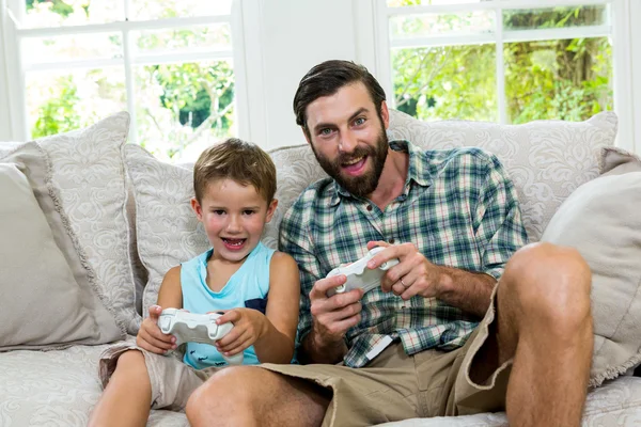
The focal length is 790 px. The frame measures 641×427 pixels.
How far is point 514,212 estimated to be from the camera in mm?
1756

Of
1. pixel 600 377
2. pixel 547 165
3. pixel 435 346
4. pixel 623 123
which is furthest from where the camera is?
pixel 623 123

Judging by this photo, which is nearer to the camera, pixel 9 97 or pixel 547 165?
pixel 547 165

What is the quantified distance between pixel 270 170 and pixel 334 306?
0.44 meters

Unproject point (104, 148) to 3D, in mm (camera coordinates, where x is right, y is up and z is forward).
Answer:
(-555, 166, 2016)

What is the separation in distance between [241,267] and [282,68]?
1115 millimetres

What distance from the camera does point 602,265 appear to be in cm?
136

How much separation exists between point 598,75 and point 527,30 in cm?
30

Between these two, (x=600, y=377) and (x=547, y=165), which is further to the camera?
(x=547, y=165)

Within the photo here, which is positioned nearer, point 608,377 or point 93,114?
point 608,377

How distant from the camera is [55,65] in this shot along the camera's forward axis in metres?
2.88

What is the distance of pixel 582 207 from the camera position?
1502 mm

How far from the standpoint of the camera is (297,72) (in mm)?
2678

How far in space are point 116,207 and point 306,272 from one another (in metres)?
0.52

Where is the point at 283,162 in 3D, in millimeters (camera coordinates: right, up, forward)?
(-95, 130, 2014)

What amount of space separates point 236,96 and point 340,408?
1652 mm

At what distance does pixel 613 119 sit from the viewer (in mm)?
2002

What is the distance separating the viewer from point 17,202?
181 centimetres

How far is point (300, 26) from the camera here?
2.67m

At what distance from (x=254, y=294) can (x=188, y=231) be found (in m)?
0.32

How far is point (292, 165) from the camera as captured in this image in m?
2.01

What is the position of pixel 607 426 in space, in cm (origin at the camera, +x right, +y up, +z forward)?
(47, -35, 128)

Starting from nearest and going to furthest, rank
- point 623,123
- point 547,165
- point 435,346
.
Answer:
point 435,346 → point 547,165 → point 623,123
